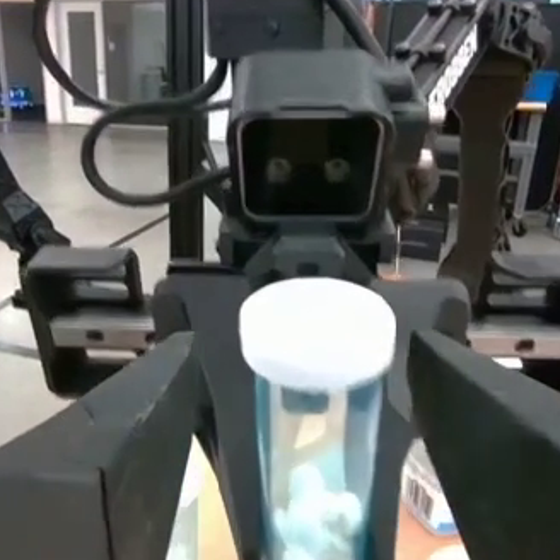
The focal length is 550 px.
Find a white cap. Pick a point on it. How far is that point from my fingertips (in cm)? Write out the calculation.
Where the fingertips would meet: at (301, 351), depth ≈ 10.9 cm
White cap: at (316, 321), depth ≈ 9.3 cm
Ahead = object depth - fingertip depth = 9.3 - 10.9 = -1.6 cm
Right of the fingertips ≈ 0.1 cm
Down from the fingertips ≈ -0.8 cm
Straight-line distance = sqrt(ahead^2 + right^2 + down^2) = sqrt((-1.6)^2 + 0.1^2 + (-0.8)^2) = 1.8 cm
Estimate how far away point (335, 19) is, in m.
0.20
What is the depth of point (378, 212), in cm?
17.9
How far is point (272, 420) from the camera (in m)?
0.10
